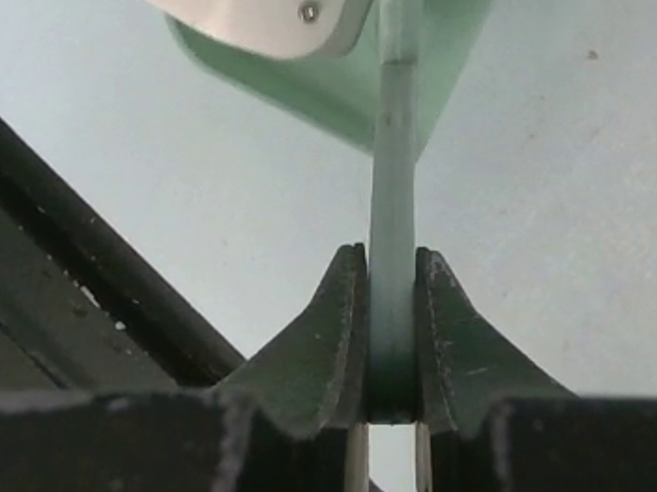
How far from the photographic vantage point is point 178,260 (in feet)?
1.394

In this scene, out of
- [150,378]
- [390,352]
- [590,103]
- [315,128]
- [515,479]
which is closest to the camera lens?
[515,479]

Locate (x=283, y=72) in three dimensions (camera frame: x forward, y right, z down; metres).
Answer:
(0.374, -0.023, -0.090)

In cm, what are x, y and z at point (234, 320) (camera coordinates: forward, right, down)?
(42.3, -5.1, 4.1)

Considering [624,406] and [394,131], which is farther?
[394,131]

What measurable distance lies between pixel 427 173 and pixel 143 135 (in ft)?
0.527

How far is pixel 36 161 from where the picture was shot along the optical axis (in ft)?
1.467

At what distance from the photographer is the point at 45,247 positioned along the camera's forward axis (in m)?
0.450

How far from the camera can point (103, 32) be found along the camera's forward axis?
1.319 ft

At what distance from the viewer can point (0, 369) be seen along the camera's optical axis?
18.92 inches

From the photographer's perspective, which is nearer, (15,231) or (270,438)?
(270,438)

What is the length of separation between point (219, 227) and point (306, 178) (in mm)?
59

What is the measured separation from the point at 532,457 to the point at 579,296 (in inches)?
13.45

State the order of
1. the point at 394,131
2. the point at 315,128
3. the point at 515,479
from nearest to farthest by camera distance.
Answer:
1. the point at 515,479
2. the point at 394,131
3. the point at 315,128

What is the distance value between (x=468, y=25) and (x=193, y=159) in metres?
0.165

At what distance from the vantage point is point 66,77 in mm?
417

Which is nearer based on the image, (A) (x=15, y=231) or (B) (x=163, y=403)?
(B) (x=163, y=403)

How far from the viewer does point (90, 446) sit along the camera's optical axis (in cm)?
3.6

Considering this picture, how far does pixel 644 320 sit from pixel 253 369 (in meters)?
0.306

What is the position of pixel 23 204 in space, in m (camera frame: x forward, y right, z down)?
(0.458, -0.182, -0.026)

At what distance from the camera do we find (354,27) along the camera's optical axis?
211mm

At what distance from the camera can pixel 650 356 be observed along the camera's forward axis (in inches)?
13.84
